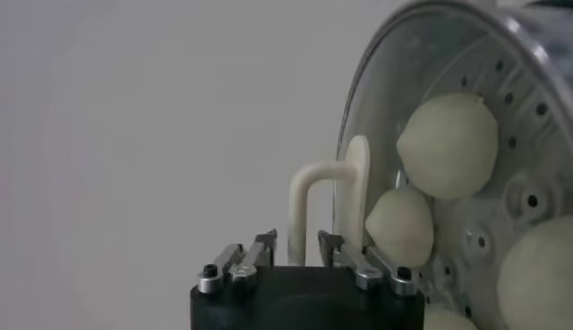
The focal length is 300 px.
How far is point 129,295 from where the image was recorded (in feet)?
1.66

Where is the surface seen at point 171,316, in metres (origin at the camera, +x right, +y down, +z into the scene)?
(-0.200, 0.256, 0.502)

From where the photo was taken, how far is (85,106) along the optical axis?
466 mm

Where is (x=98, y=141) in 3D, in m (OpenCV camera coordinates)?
(-0.310, -0.041, 0.476)

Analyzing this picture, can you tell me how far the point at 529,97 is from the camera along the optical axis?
0.18 metres

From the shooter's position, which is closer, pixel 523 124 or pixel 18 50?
pixel 523 124

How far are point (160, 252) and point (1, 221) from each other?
0.26 meters

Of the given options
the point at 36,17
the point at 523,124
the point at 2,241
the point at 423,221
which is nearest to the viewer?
the point at 523,124

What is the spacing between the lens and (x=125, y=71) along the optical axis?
459 millimetres

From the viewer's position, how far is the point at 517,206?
0.616ft

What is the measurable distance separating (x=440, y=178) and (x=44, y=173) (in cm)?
57.4

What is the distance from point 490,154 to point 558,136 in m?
0.04

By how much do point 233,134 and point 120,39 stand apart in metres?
0.23

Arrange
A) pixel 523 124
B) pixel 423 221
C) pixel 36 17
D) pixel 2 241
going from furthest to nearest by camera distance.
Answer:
pixel 2 241, pixel 36 17, pixel 423 221, pixel 523 124

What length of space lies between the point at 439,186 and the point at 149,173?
436 mm

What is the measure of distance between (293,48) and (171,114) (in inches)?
8.69

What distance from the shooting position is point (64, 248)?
49.3cm

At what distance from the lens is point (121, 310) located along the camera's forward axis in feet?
1.67

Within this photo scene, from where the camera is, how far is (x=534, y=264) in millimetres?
121

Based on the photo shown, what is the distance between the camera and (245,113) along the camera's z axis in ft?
1.55

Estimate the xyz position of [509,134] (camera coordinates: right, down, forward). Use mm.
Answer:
(148, -21, 195)

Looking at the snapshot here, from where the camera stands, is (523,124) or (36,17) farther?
(36,17)
